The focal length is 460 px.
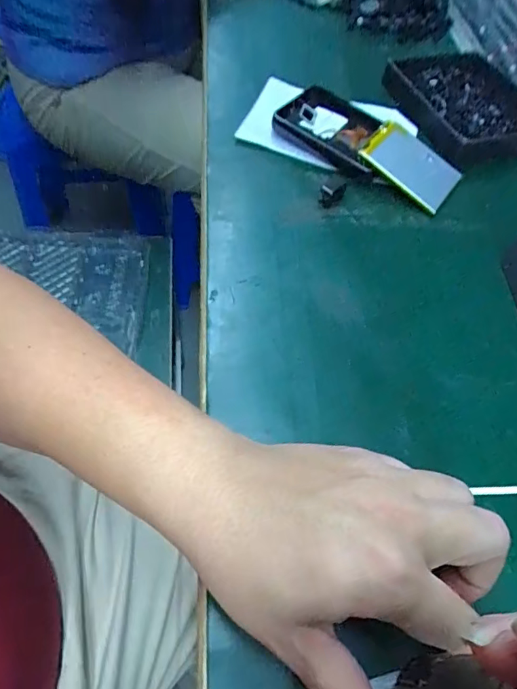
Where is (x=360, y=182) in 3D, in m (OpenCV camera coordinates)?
(0.086, -0.136, 0.384)

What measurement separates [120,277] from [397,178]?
1.568 feet

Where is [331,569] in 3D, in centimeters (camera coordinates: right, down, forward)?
(2.8, 8.6, 17.4)

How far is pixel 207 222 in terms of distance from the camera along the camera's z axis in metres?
0.35

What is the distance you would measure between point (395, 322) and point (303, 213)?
0.383ft

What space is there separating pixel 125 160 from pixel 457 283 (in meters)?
0.69

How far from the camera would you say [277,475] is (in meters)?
0.20

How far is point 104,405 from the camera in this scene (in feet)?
0.70

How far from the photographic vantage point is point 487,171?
0.40 meters

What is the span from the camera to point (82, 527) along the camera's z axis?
0.39 meters

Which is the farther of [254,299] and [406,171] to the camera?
[406,171]

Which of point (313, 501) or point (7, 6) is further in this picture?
point (7, 6)

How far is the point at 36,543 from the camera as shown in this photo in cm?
34.2

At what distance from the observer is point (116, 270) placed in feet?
2.40

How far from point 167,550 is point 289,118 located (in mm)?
414

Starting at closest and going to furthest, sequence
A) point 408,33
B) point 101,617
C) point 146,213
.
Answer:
point 101,617 < point 408,33 < point 146,213

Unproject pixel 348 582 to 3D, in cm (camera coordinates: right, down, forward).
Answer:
(3.4, 9.0, 17.2)

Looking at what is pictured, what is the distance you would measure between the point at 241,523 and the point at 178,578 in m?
0.28

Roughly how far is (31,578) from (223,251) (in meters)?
0.26

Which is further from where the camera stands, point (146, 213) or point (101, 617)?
point (146, 213)

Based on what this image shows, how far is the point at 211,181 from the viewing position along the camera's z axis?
37.7cm

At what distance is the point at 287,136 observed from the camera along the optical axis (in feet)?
1.38

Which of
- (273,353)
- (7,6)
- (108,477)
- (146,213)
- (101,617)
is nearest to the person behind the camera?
(108,477)
